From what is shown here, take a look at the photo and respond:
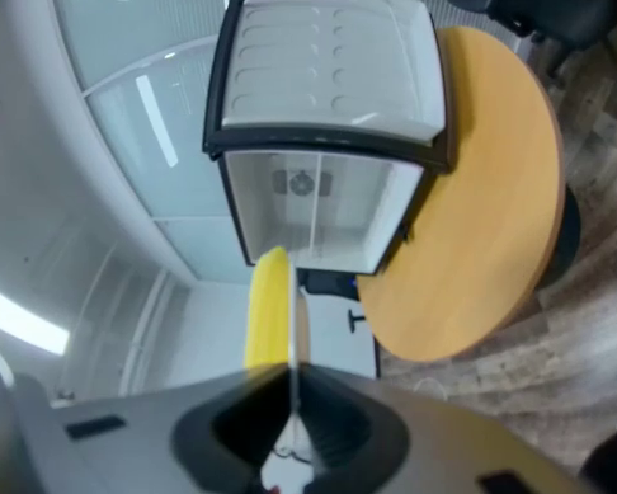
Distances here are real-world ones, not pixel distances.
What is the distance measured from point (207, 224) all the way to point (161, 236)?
580 mm

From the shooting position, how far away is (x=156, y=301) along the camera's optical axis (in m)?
1.799

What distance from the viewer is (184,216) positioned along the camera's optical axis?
136.1cm

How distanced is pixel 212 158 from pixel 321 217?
44.7cm

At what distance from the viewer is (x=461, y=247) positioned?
0.300 m

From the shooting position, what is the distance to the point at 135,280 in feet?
6.681

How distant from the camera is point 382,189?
55.2 centimetres

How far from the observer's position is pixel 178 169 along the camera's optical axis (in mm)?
1044

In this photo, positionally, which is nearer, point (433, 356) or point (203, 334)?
point (433, 356)

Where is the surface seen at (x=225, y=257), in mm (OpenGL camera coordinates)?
(-820, -89, -1782)

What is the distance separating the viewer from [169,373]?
5.253ft

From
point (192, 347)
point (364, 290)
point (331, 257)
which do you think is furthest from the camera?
point (192, 347)

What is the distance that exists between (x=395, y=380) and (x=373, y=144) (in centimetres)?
201.3

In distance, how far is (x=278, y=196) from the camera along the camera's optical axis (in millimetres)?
652

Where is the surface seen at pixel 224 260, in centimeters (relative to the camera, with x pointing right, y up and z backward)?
(-86.2, -13.1, -183.7)

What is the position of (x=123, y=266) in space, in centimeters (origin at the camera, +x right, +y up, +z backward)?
(-245.7, -17.9, -189.7)

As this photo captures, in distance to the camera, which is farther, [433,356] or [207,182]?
[207,182]

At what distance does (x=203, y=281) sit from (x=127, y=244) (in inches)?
40.47

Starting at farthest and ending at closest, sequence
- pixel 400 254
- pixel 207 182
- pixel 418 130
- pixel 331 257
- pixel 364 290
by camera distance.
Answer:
pixel 207 182
pixel 364 290
pixel 331 257
pixel 400 254
pixel 418 130

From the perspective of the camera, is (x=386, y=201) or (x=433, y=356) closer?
(x=433, y=356)

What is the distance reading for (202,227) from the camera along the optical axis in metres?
1.467

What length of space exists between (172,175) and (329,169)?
1.109 m

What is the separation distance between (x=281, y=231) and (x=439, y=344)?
0.585 meters
